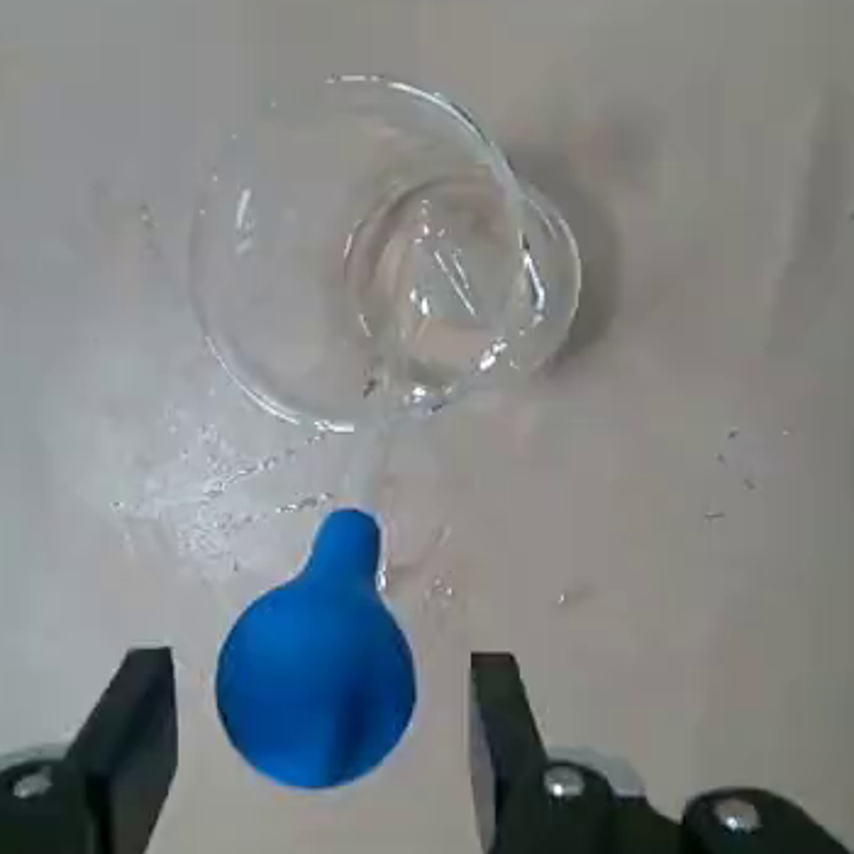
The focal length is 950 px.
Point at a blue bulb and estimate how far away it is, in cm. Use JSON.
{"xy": [315, 679], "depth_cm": 14.7}
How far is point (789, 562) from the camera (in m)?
0.316
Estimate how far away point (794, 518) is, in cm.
31.5
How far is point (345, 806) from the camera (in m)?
0.371
